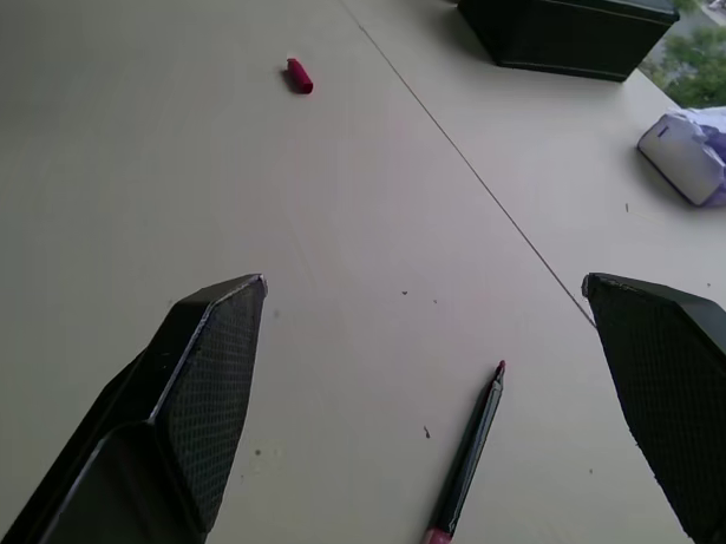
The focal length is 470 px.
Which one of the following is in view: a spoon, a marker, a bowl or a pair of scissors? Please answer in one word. Marker.
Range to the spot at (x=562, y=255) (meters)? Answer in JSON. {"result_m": 0.357}
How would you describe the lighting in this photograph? The lighting is rather dim and soft, leaving the pale surface looking greyish.
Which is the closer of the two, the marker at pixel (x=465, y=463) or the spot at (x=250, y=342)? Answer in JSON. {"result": "spot at (x=250, y=342)"}
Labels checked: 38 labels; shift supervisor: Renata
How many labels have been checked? A total of 38 labels have been checked.
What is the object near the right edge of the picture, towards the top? It is a crumpled white and purple item that resembles a soft packet.
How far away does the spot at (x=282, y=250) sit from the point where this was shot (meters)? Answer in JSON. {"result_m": 0.278}
